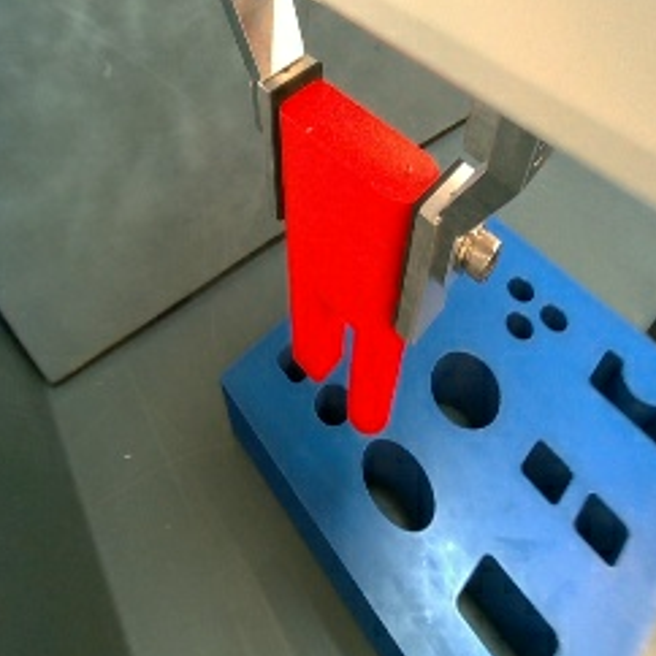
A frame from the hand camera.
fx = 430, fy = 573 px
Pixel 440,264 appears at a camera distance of 12 centimeters.
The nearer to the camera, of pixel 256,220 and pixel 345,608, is pixel 345,608.
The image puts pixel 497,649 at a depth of 24 centimeters.
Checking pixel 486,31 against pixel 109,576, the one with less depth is pixel 486,31.
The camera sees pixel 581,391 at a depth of 27 centimeters.
